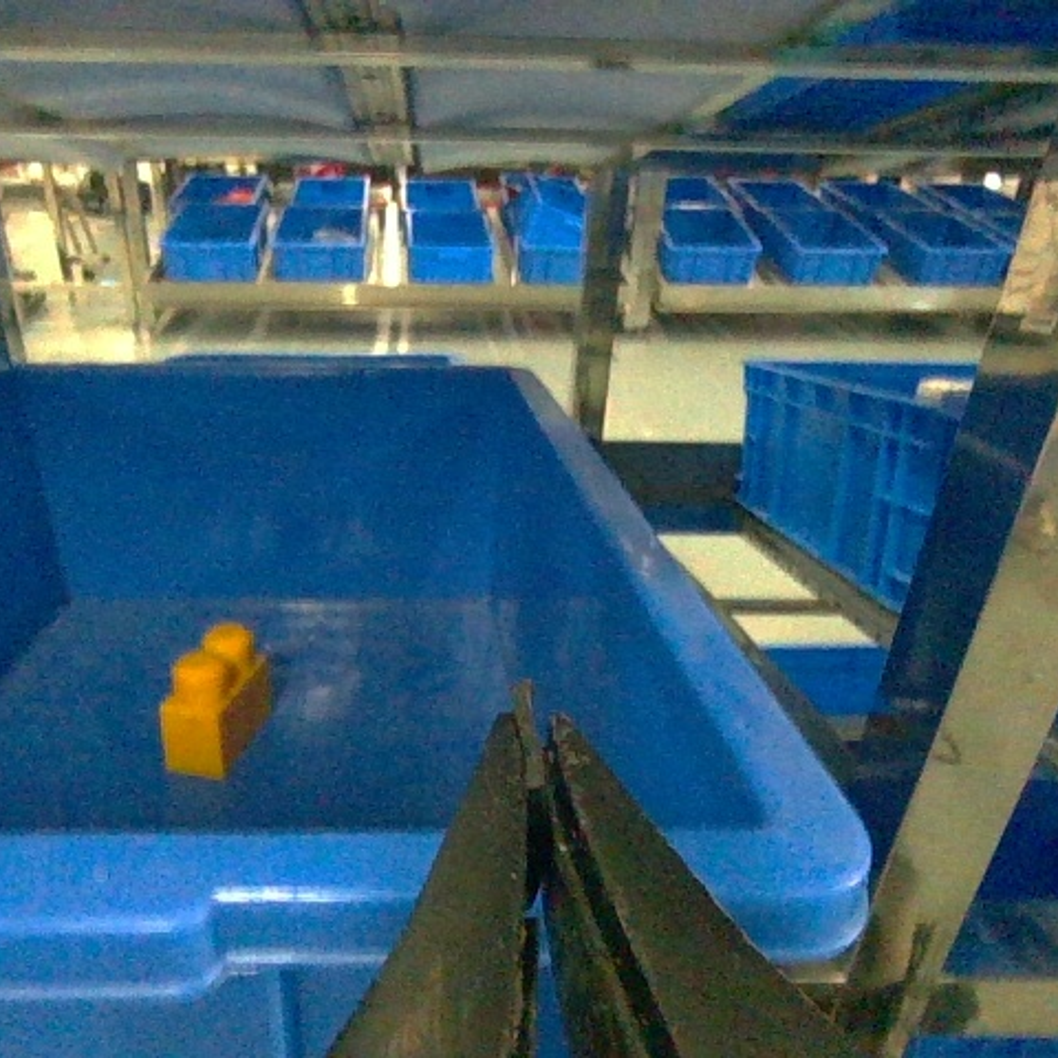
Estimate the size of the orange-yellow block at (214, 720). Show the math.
Real size ≈ 7.6 cm
Edge pixels: (214, 627), (214, 776)
Apparent size = 776 - 627 = 149 px
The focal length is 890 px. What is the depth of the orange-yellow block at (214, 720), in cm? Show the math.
Depth = focal length × real size / apparent size = 890 × 7.6 / 149 = 45.4 cm
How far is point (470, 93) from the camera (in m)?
0.52
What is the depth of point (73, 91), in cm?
52.0
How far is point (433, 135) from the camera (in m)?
0.63
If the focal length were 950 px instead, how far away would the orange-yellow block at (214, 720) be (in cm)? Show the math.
Depth = focal length × real size / apparent size = 950 × 7.6 / 149 = 48.5 cm
